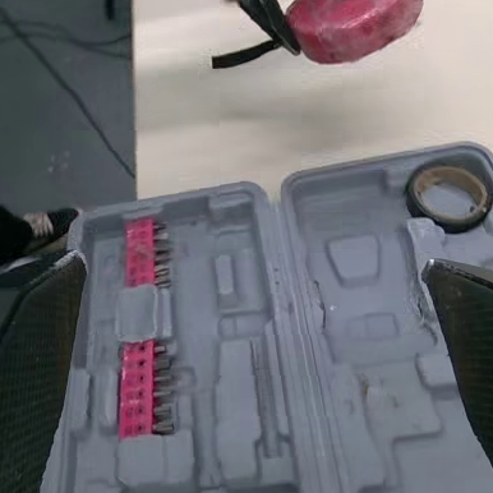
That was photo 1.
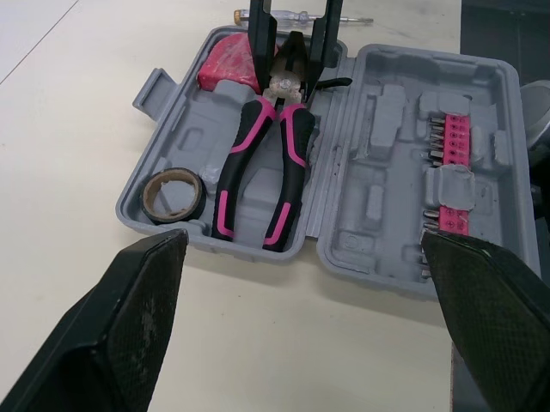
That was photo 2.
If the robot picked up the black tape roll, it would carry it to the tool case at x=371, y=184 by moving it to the right in the frame.
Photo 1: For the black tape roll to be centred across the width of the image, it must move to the left.
